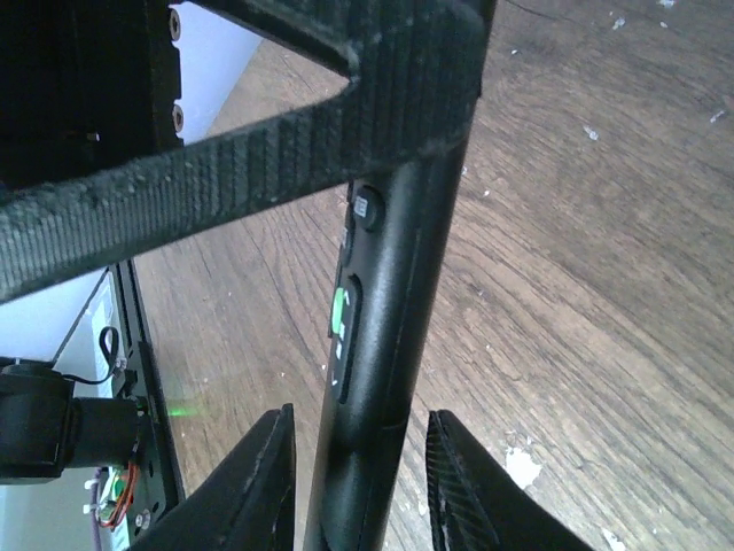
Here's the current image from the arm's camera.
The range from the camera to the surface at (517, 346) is twenty-two centimetres.
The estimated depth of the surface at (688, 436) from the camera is seventeen centimetres.
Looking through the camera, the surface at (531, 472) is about twenty centimetres away.
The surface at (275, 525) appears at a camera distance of eight centimetres.
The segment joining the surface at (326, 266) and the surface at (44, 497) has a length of fifty-five centimetres.
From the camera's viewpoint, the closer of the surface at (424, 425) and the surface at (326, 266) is the surface at (424, 425).
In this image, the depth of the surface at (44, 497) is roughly fifty-eight centimetres.
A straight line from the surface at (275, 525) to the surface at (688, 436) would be sixteen centimetres long.
